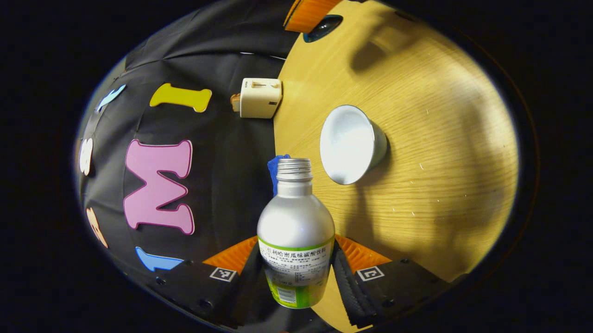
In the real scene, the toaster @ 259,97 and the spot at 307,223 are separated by 48.7 centimetres, point to point.
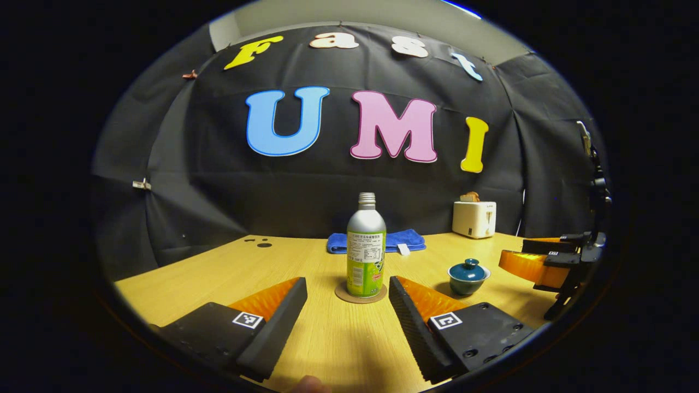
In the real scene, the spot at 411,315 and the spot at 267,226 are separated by 60.1 centimetres, point to point.
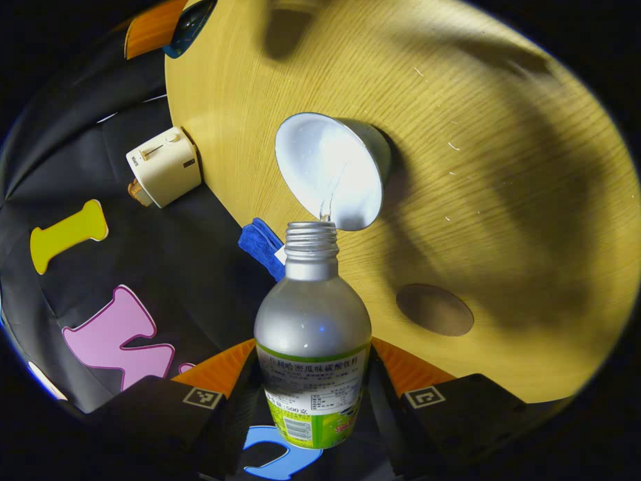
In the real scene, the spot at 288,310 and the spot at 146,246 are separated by 49.0 centimetres, point to point.
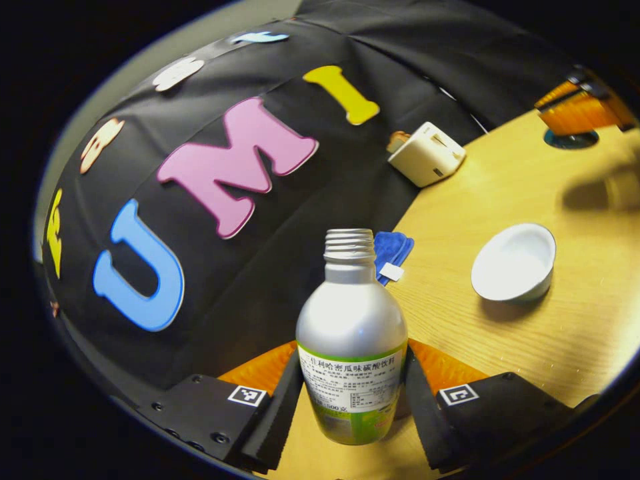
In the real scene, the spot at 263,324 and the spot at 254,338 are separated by 5.1 centimetres, point to point.
